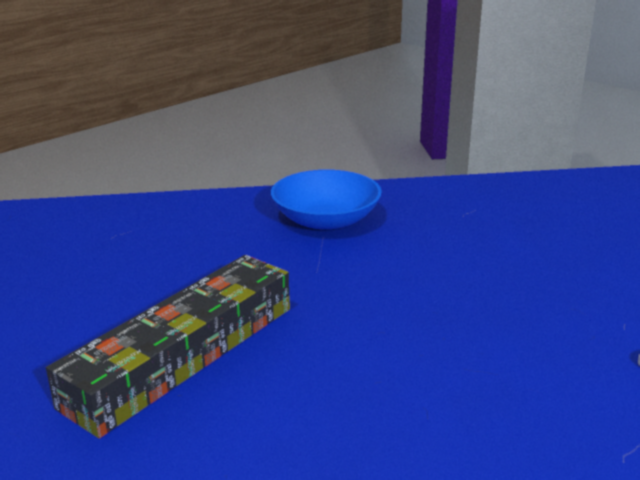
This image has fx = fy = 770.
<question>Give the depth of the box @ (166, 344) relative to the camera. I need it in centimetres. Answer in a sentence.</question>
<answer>Measured from the camera, the box @ (166, 344) is 51.2cm away.</answer>
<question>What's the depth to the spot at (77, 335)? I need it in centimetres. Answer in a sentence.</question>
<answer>The spot at (77, 335) is at a depth of 58.4cm.</answer>
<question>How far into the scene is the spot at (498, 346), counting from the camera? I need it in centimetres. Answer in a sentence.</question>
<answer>The distance from the camera to the spot at (498, 346) is 56.7cm.</answer>
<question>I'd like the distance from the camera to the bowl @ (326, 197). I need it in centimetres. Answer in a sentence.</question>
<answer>From where the picture was taken, the bowl @ (326, 197) is about 78.6cm away.</answer>
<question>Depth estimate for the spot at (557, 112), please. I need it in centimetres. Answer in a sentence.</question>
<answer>The camera is separated from the spot at (557, 112) by 189.2cm.</answer>
